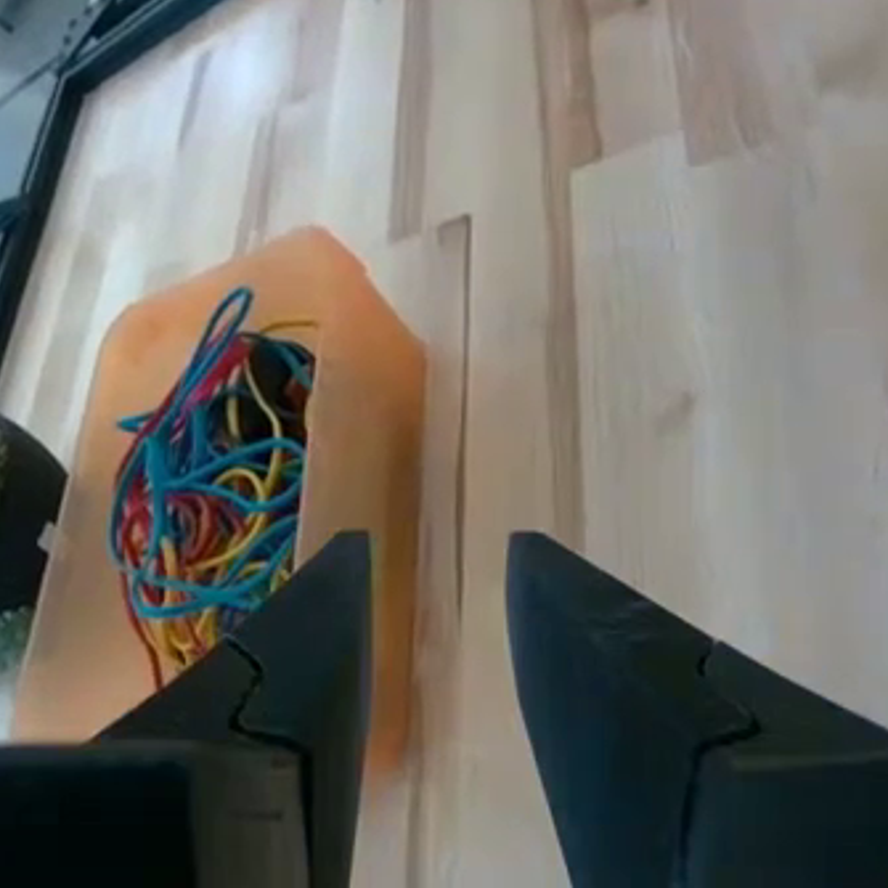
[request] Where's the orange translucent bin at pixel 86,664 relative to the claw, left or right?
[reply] Left.
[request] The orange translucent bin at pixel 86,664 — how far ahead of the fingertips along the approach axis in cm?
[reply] Approximately 16.9 cm.
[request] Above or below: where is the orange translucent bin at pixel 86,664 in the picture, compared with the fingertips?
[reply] Below.
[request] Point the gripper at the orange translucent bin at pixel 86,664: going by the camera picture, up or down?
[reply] Down.
